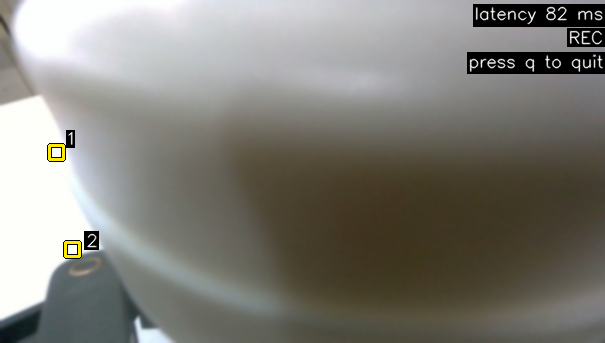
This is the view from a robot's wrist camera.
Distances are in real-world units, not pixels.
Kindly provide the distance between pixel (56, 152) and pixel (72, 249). I'd say 0.085 metres.
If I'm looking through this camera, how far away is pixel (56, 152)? Its depth is about 0.190 metres.
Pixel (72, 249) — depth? I'd say 0.138 metres.
